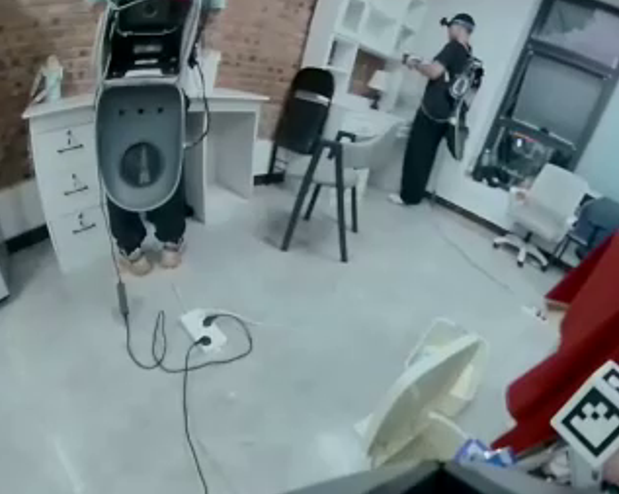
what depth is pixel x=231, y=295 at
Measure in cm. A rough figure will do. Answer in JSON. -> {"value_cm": 136}
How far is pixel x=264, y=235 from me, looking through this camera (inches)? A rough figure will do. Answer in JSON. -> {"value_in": 74}
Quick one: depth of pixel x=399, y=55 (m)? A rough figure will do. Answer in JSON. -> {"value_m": 2.65}
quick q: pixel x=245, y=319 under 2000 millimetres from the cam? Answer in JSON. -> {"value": true}
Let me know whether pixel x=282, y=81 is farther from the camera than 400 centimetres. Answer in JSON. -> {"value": false}
